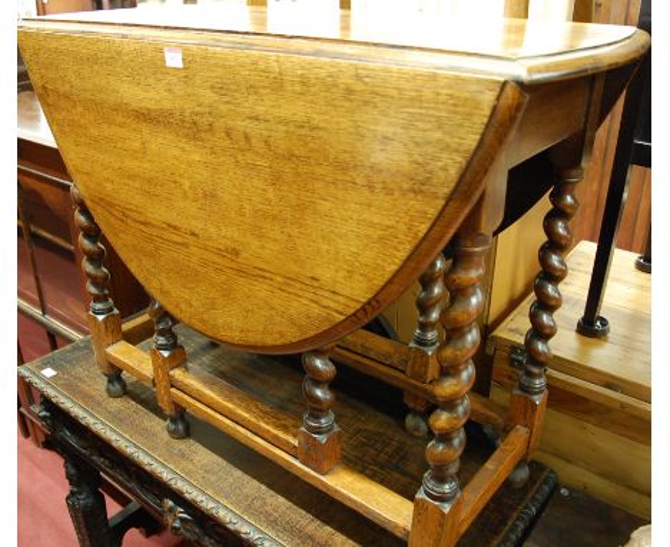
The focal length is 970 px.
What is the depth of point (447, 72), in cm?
133.4
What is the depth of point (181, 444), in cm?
200.3
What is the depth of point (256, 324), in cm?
167.7
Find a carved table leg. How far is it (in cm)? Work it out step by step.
Location: (544, 308)
Opposite edges: (527, 457), (567, 171)
Apparent size = √((567 - 527)² + (457 - 171)²) = 289 px
True size ≈ 54.0 cm
Distance = focal length × true size / apparent size = 970 × 54.0 / 289 = 181.2 cm
